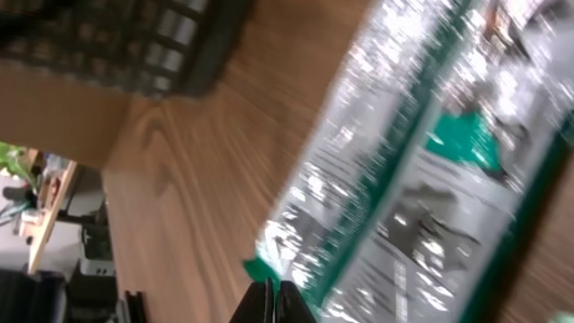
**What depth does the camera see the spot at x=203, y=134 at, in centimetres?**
Roughly 43.7 centimetres from the viewpoint.

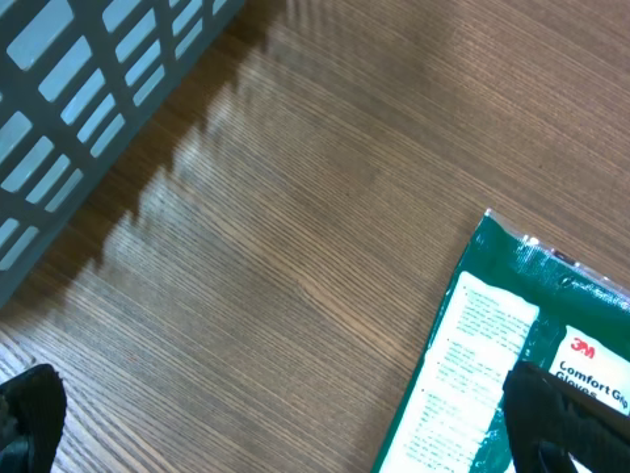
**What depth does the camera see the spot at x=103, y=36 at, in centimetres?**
Roughly 17.4 centimetres from the viewpoint.

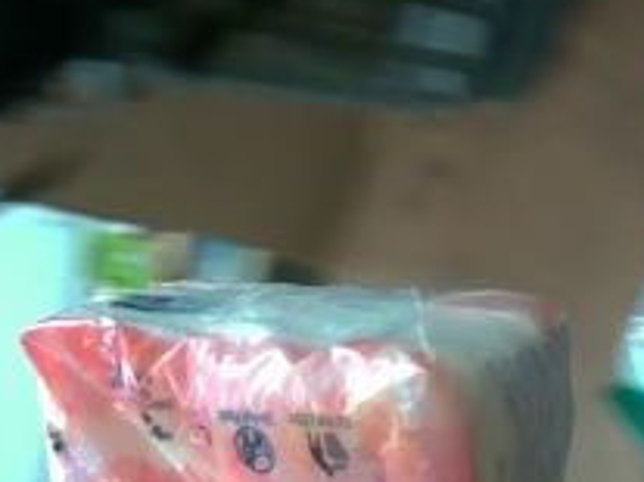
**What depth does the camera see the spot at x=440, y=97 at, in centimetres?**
Roughly 57.8 centimetres from the viewpoint.

